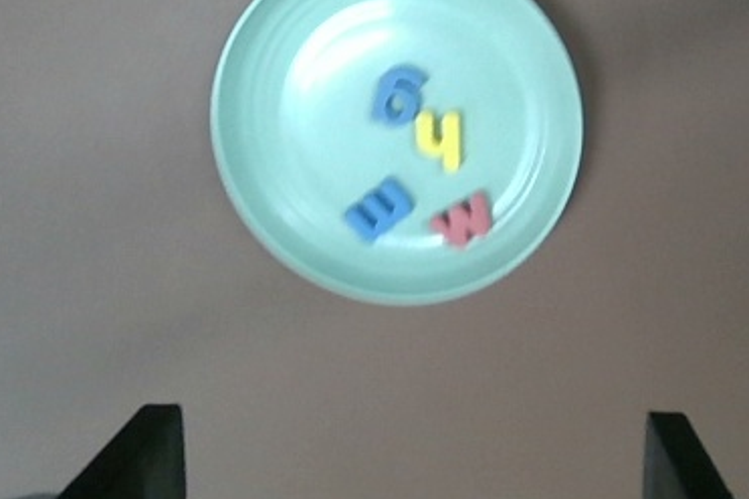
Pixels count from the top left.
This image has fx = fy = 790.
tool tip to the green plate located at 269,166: 12.0 in
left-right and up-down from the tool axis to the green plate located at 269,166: left by 4.0 in, then up by 1.2 in
